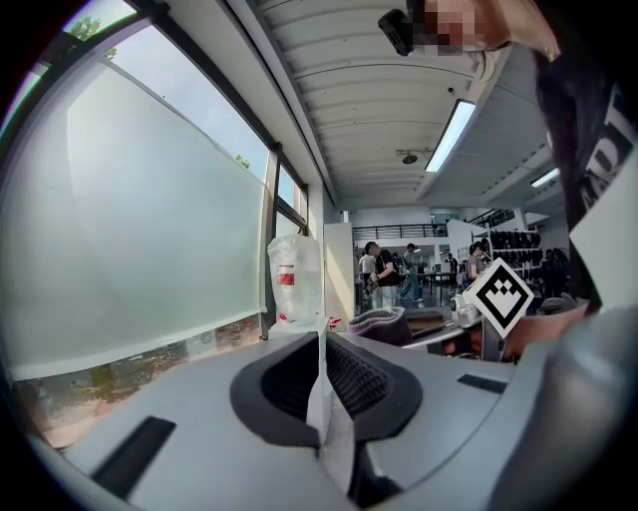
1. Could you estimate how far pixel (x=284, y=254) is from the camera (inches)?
29.6
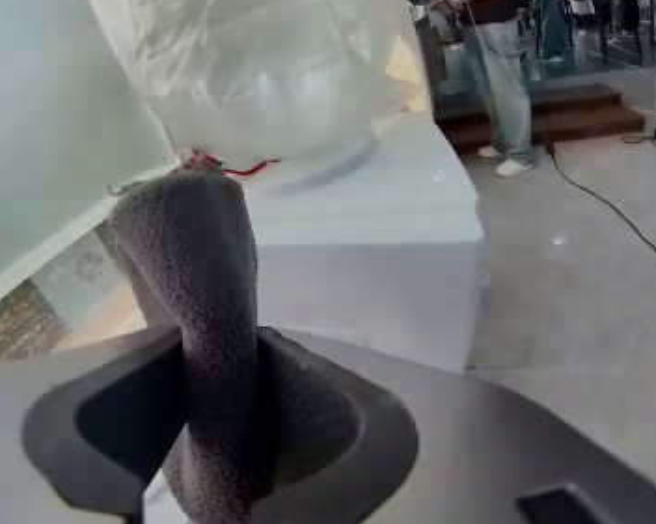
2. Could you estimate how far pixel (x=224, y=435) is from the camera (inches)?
3.8
